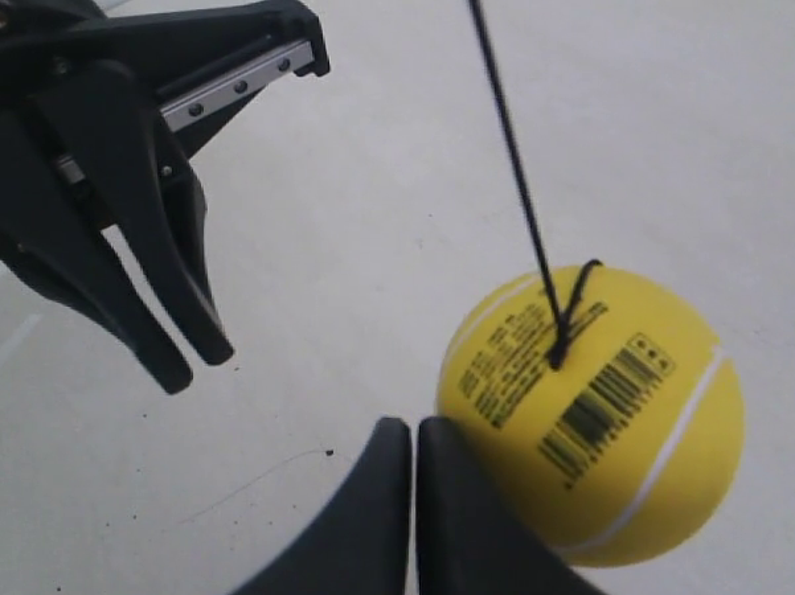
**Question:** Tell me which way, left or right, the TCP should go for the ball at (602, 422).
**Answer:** Right.

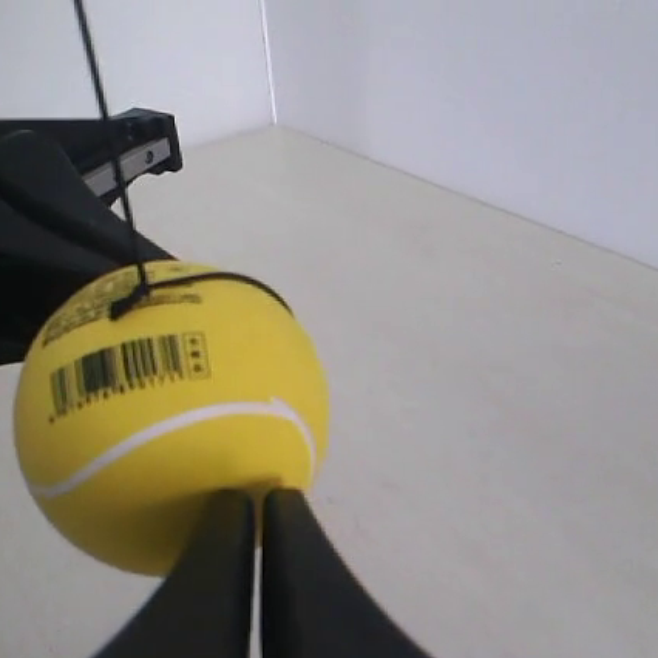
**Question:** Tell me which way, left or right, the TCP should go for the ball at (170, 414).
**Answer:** Left.

